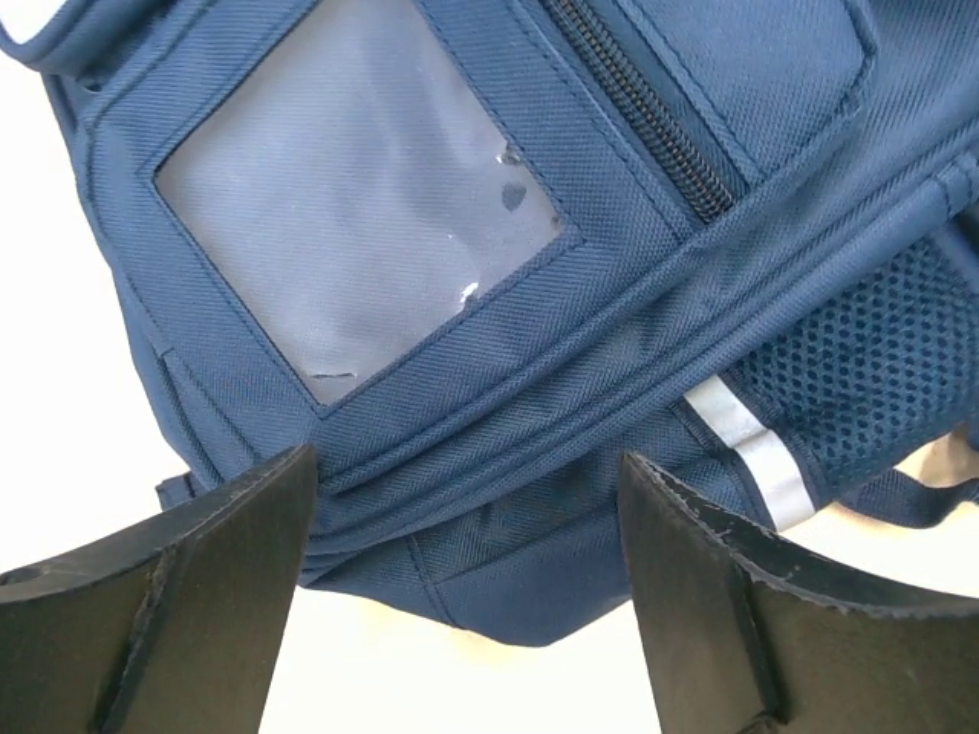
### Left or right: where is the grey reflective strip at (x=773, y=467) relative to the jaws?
right

